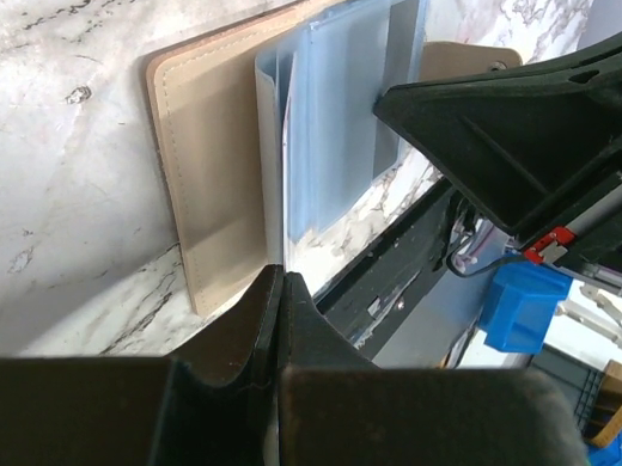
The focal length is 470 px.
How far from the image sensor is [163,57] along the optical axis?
4.67 inches

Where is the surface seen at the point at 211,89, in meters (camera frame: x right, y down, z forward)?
(-0.029, -0.042, 0.136)

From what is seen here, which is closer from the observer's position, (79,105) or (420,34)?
(79,105)

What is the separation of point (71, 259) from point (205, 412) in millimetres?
98

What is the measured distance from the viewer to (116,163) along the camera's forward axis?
0.413 ft

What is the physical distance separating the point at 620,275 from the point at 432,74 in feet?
2.18

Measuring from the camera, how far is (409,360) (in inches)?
21.56

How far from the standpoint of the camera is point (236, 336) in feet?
0.30

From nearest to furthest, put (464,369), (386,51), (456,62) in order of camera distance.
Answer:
1. (464,369)
2. (386,51)
3. (456,62)

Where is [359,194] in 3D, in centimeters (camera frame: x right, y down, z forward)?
(2.4, -2.0, 23.6)

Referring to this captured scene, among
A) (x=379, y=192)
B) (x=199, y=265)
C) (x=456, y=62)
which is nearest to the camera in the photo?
(x=199, y=265)

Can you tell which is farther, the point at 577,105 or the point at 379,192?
the point at 379,192

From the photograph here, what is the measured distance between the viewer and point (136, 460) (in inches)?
1.30

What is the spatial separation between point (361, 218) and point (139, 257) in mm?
156

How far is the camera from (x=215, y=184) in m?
0.16

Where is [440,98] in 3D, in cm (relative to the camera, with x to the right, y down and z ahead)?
(5.4, -5.6, 19.5)

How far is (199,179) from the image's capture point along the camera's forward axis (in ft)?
0.49

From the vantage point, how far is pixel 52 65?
10.2 centimetres

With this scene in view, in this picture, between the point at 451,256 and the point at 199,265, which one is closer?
the point at 199,265

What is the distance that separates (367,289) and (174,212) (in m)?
0.21

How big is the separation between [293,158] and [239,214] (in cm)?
2.9

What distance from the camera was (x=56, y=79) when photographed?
0.10m

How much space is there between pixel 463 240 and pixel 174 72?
41.2cm
